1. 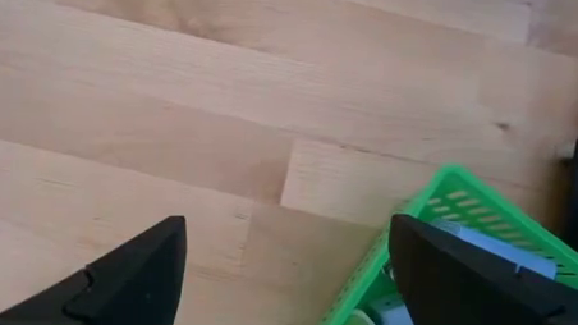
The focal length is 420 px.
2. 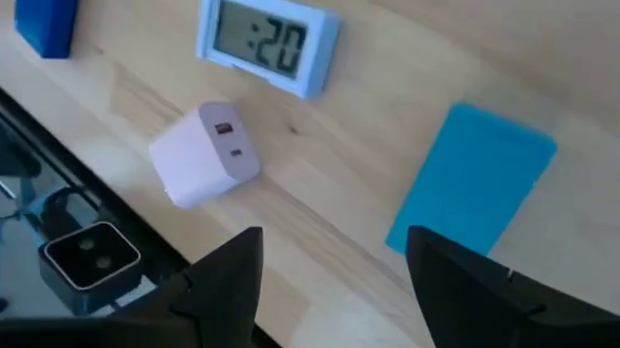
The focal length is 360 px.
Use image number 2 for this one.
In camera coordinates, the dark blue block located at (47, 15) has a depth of twenty-two centimetres.
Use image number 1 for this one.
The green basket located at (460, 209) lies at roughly twenty-four centimetres from the camera.
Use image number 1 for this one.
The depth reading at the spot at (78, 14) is twenty-six centimetres.
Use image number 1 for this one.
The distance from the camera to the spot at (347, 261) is twenty-six centimetres.
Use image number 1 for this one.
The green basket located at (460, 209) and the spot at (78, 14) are twenty-six centimetres apart.
